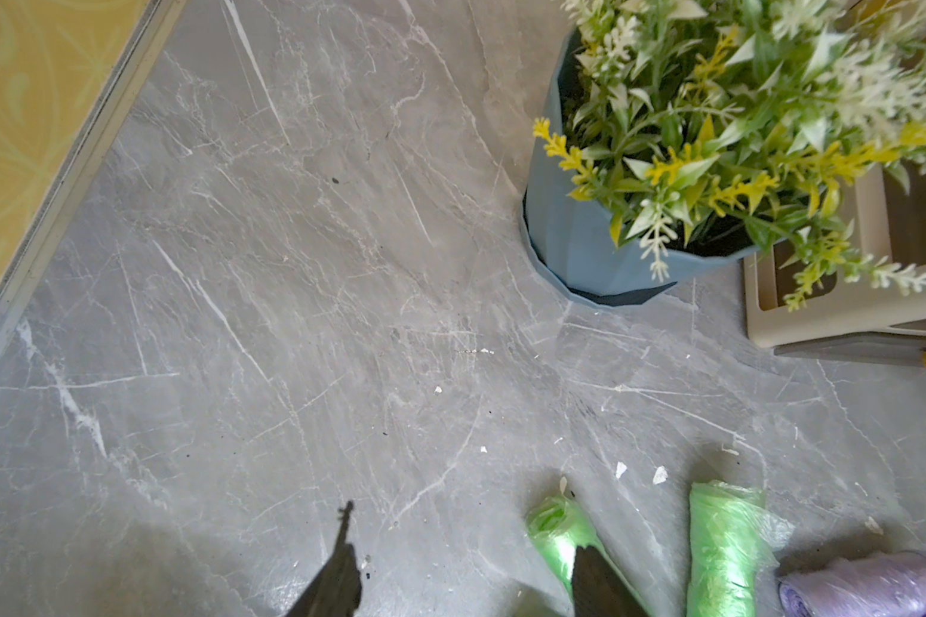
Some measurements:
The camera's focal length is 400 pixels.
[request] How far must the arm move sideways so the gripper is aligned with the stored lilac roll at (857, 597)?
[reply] 25.2 centimetres right to line up with the stored lilac roll at (857, 597).
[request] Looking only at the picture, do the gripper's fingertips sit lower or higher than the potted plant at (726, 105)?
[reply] The gripper's fingertips are lower in the picture.
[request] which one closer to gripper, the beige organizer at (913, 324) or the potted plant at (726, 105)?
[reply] It's the potted plant that's closer.
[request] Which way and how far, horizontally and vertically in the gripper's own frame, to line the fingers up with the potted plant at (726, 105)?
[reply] The sideways and vertical offset from the gripper's axis to the potted plant at (726, 105) is 9.5 centimetres right and 9.4 centimetres up.
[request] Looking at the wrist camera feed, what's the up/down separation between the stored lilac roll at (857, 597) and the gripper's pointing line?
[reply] 16.3 centimetres down relative to the gripper axis.
